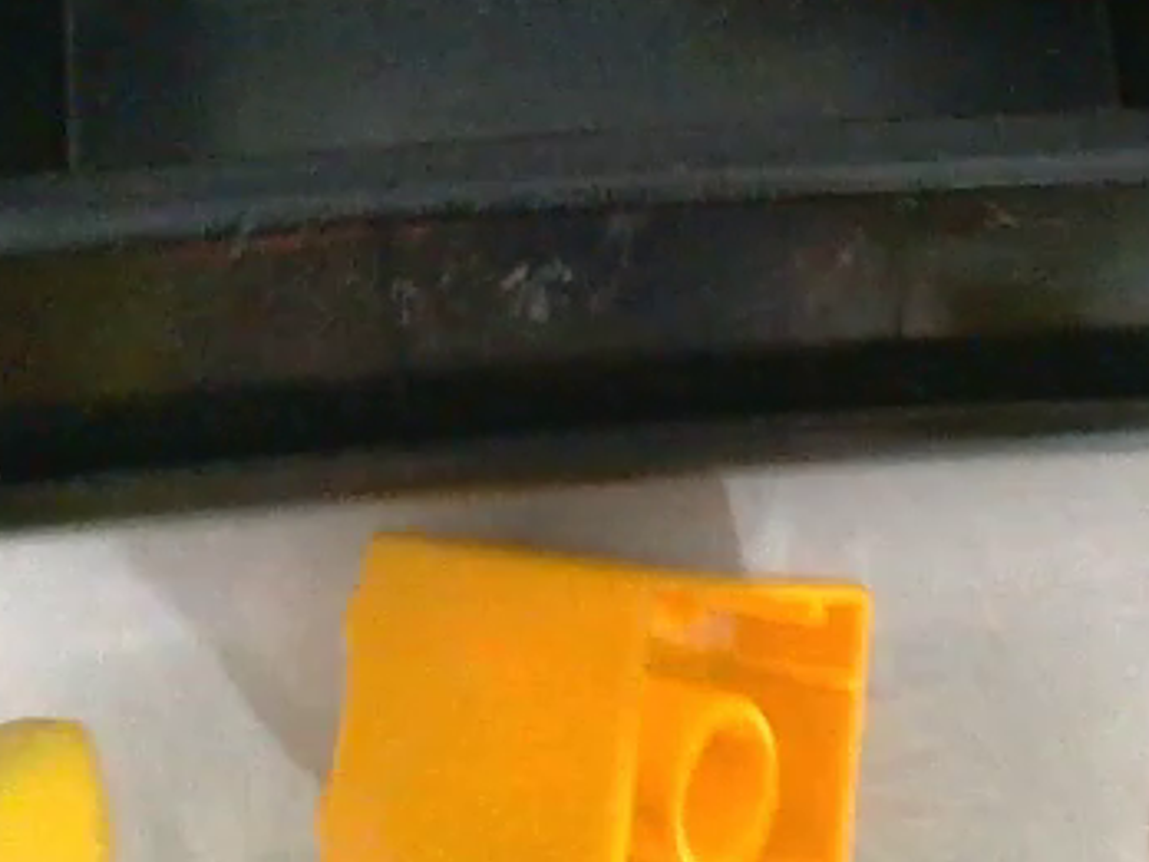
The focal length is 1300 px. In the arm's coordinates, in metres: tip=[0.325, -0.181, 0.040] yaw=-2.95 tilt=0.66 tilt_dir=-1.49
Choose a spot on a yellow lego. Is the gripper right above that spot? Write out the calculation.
Yellow lego: at (595, 774)
Spot straight below the gripper: (629, 788)
Offset right in the picture ≈ -0.003 m
Offset up in the picture ≈ 0.003 m
Picture right, in the arm's axes = (cos(yaw), sin(yaw)) = (cos(-2.95), sin(-2.95)) = (-0.982, -0.190)
Picture up, in the arm's axes = (-sin(yaw), cos(yaw)) = (0.190, -0.982)
Move = offset right × picture right + offset up × picture up = -0.003 × (-0.982, -0.190) + 0.003 × (0.190, -0.982) = (0.004, -0.002) m
Goal = tip + move = (0.325, -0.181) + (0.004, -0.002) = (0.329, -0.183) m
Distance to move = √(0.004² + (-0.002)²) = 0.004 m
Lined up (within 0.02 m)? 0.004 < 0.02, so yes
